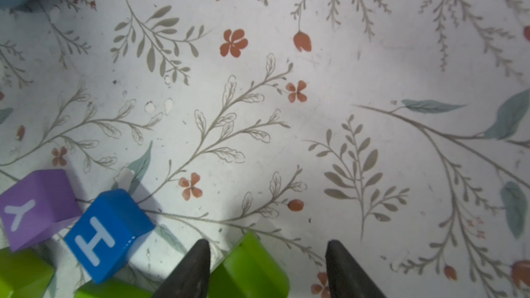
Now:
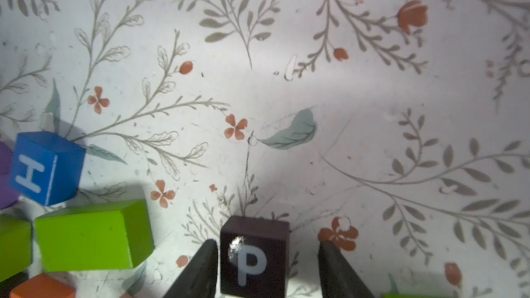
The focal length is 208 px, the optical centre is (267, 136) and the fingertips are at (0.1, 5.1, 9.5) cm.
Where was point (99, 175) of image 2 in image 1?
[158, 259]
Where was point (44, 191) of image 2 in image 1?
[102, 267]
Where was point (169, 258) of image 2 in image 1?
out of view
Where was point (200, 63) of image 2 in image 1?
[312, 209]
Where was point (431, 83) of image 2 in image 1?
out of view
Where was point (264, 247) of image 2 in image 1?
out of view
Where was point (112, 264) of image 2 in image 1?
out of view
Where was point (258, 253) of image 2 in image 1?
out of view
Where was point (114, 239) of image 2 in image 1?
out of view
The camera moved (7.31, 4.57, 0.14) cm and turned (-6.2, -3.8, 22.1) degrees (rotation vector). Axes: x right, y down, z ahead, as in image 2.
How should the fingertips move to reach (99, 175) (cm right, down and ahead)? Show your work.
In image 1: (158, 259)
Lens distortion: small
With the camera's turn undone = (158, 259) rotated by (6.2, 3.8, -22.1) degrees = (226, 254)
Disparity in x = 226 - 99 = 127 px
Pixels from centre = 226 - 267 = -41 px
Depth = (focal length * move right - pixels from centre * move ahead) / disparity = (208 * 7.31 - (-41) * 0.14) / 127 = (1520.48 - (-5.74)) / 127 = 1526.22 / 127 = 12.0 cm
Right of the camera ≈ -9.7 cm
Down from the camera ≈ 2.1 cm
Offset = (right, down, depth) - fingertips = (-9.7, 2.1, 12.0) - (0.1, 5.1, 9.5) = (-9.8, -3.0, 2.5) cm
Between the fingers? no
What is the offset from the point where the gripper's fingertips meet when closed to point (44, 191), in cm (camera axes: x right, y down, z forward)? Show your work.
In image 1: (102, 267)
Lens distortion: small
With the camera's turn undone = (102, 267) rotated by (6.2, 3.8, -22.1) degrees = (183, 277)
Disparity in x = 183 - 44 = 139 px
Pixels from centre = 183 - 267 = -84 px
Depth = (focal length * move right - pixels from centre * move ahead) / disparity = (208 * 7.31 - (-84) * 0.14) / 139 = (1520.48 - (-11.76)) / 139 = 1532.24 / 139 = 11.0 cm
Right of the camera ≈ -11.8 cm
Down from the camera ≈ 2.7 cm
Offset = (right, down, depth) - fingertips = (-11.8, 2.7, 11.0) - (0.1, 5.1, 9.5) = (-11.9, -2.4, 1.5) cm
Between the fingers? no
